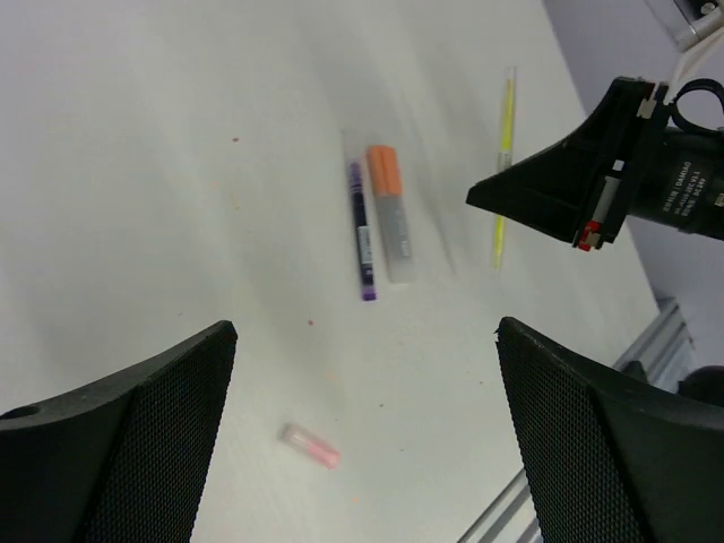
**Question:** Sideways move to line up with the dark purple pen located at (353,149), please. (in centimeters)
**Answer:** 1.0 cm to the left

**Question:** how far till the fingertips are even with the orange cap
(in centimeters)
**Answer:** 23.0 cm

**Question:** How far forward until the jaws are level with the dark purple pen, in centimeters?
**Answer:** 23.3 cm

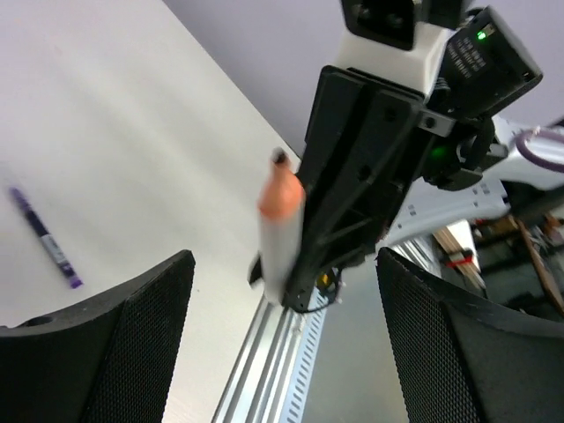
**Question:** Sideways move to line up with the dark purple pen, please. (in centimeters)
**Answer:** 23.1 cm to the left

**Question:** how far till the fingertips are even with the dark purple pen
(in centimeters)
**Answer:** 11.2 cm

